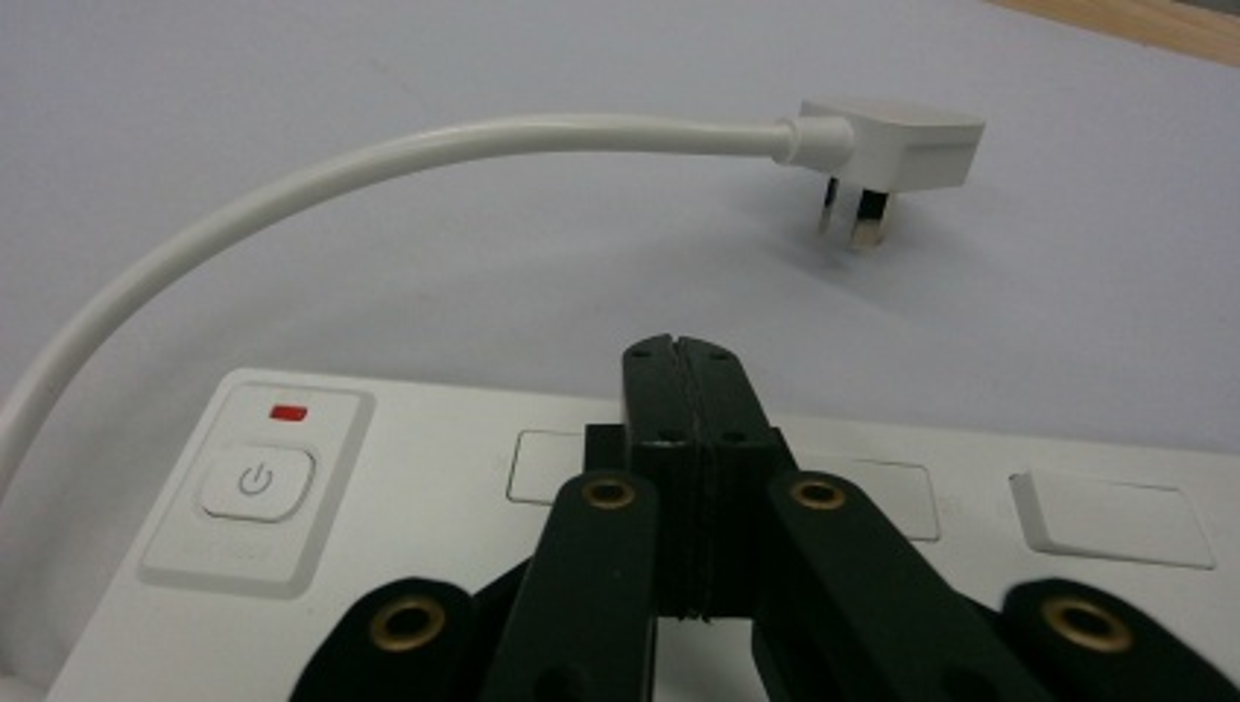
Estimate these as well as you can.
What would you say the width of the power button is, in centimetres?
approx. 1.7 cm
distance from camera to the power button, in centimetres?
approx. 10.9 cm
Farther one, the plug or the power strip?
the plug
